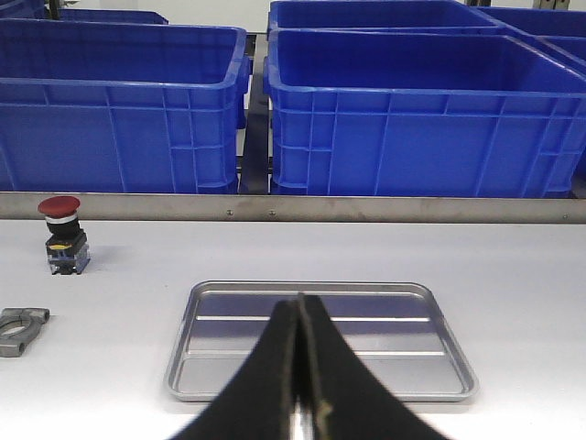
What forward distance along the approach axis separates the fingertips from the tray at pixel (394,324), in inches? I'd say 10.0 in.
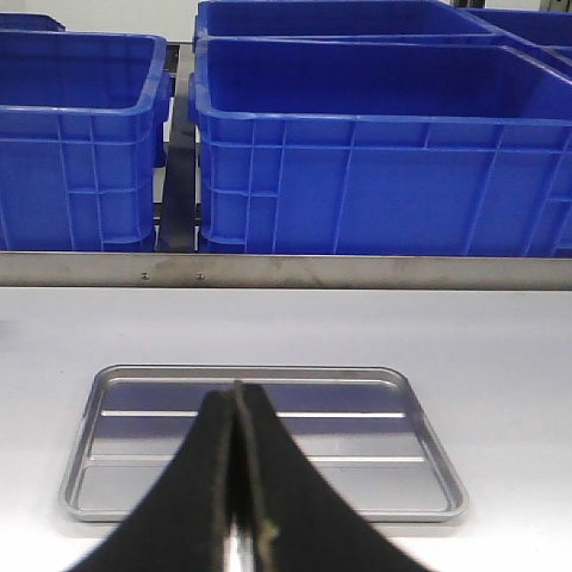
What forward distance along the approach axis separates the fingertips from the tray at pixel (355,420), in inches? I'd say 10.1 in.
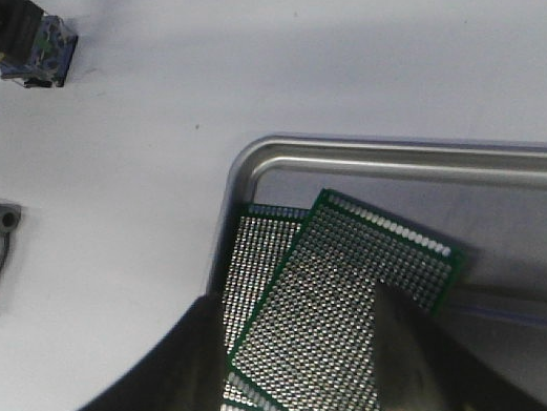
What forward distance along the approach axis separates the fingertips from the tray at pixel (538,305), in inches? I'd say 1.8 in.
